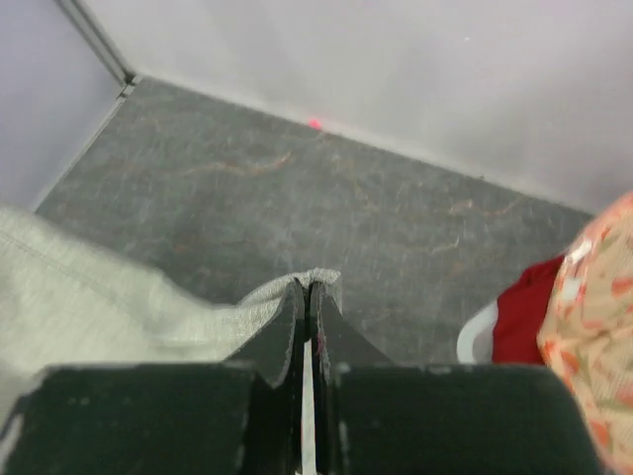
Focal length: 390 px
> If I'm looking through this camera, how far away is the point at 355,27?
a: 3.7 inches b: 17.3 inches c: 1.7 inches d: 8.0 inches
b
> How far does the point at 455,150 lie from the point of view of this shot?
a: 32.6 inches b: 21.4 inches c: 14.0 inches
b
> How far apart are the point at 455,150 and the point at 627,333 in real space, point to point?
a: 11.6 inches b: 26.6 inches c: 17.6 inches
a
